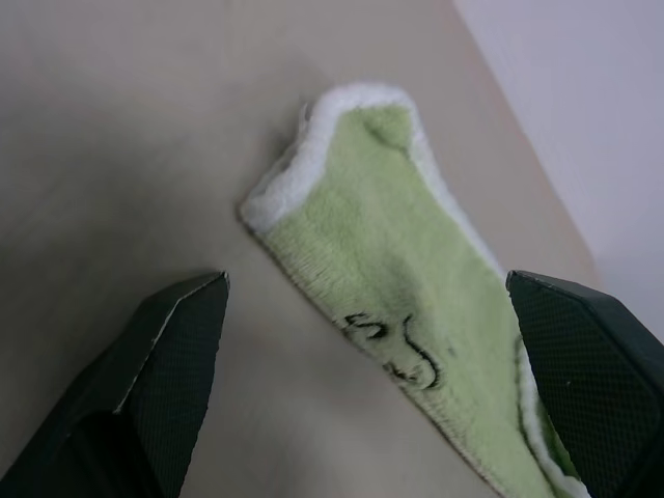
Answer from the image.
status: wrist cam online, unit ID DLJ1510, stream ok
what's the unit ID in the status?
The unit ID is DLJ1510.
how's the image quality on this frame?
It's dim and a bit soft, with the left side darker than the right.
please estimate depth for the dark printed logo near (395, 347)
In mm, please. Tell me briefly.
Looks like 134 millimetres.
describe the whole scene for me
A light green fuzzy cloth with white fluffy edging lies on a plain greyish-beige surface, with dark curved stitching or markings near one edge. Two dark gripper fingers come in from the lower left and lower right, the right one overlapping part of the cloth. A paler area fills the upper right corner.
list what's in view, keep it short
green cloth with white trim, gripper fingers, plain surface
